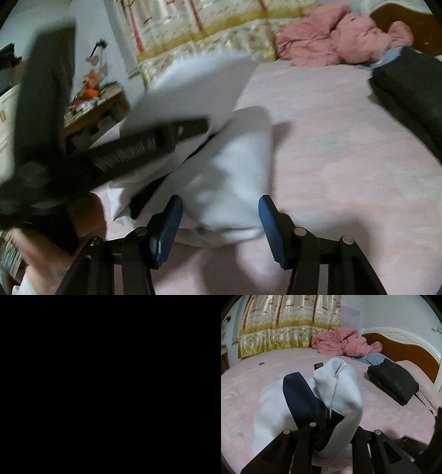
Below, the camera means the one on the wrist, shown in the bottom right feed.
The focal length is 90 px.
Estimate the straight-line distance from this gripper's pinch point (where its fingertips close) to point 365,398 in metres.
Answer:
0.213

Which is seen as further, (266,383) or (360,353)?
(360,353)

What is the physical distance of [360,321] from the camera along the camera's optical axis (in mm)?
1103

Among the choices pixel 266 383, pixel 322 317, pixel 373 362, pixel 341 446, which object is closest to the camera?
pixel 341 446

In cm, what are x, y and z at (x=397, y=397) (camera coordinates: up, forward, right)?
(-4.7, 28.9, 29.1)

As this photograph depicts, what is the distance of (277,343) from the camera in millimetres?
845

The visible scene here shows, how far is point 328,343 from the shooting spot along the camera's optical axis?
2.846 ft

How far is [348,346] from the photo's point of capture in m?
0.767

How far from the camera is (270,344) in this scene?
0.805m

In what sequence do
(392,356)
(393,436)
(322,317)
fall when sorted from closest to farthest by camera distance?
(393,436) < (392,356) < (322,317)

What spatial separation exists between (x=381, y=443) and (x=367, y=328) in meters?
1.518

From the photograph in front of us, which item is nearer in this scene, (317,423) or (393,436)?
(317,423)

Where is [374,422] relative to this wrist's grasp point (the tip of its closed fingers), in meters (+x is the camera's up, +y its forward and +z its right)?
(-0.067, 0.075, 0.126)

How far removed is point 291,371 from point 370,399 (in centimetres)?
40.1

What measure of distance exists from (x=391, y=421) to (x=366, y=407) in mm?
104

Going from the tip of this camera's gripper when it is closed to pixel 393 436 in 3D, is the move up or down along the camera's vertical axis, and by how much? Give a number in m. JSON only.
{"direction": "down", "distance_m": 0.101}

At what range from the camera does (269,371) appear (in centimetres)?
39.0

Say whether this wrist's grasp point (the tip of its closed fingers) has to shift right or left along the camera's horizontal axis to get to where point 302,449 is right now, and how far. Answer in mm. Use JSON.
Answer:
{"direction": "left", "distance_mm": 20}

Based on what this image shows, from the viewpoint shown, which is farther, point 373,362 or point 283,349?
point 283,349

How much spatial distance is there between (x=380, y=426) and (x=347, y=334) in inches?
36.56

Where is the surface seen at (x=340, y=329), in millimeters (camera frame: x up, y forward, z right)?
(688, 832, 109)

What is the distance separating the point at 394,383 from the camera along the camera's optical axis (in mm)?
301

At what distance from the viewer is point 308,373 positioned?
16.59 inches

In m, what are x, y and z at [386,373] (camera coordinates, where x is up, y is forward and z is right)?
(0.064, 0.334, 0.259)

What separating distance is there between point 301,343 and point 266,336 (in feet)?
1.714

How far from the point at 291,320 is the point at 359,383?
109.5cm

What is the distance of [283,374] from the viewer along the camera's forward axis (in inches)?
14.90
